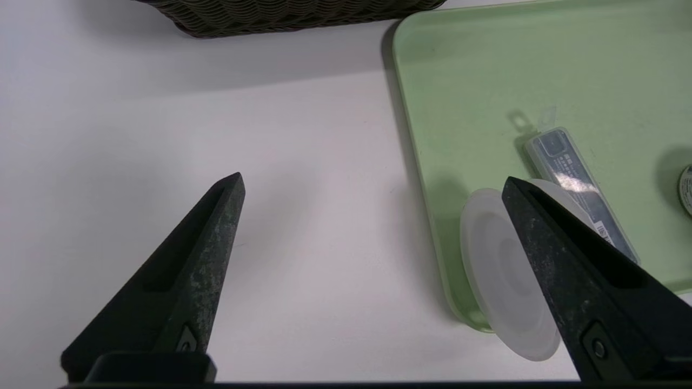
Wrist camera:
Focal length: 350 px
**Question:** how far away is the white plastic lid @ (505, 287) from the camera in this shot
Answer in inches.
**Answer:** 8.9

